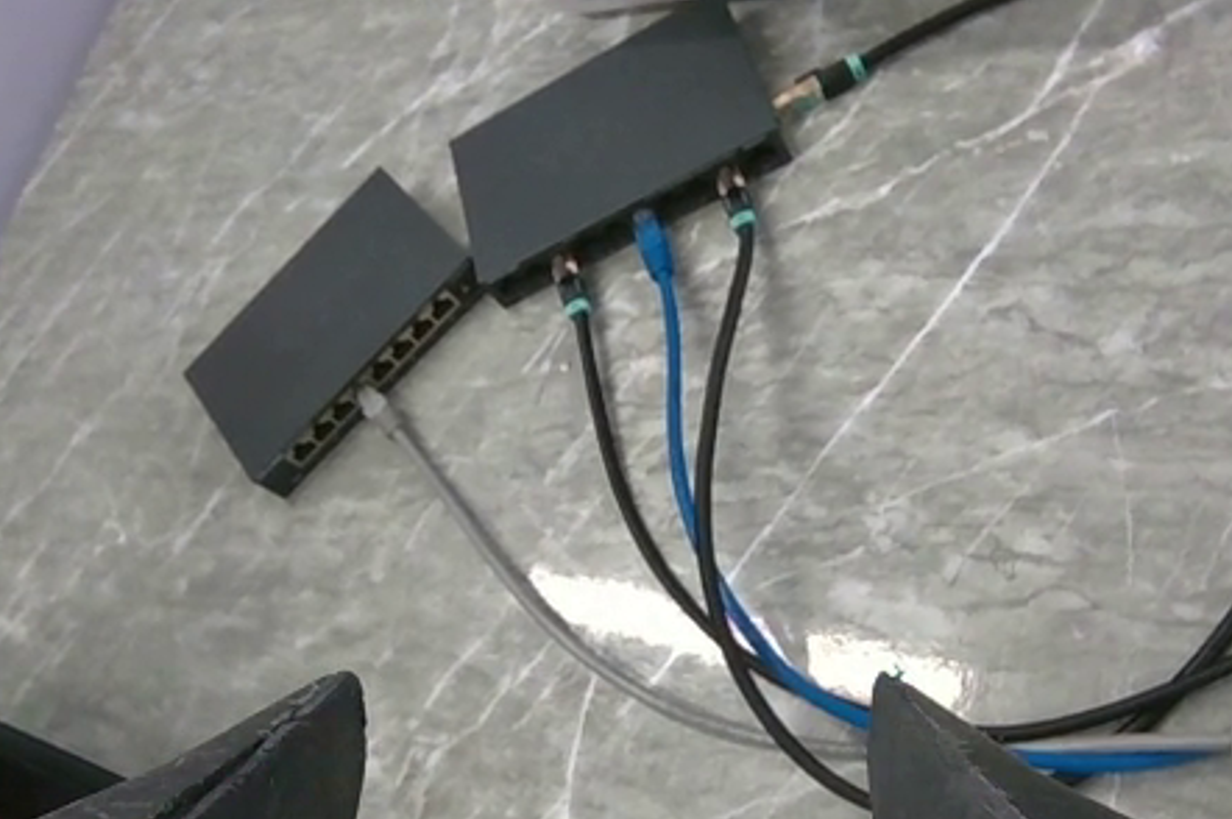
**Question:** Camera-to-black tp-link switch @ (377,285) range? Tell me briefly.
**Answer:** Somewhere near 56.0 cm.

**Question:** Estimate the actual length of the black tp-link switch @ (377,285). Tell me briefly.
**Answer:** Around 15.8 cm, longest side.

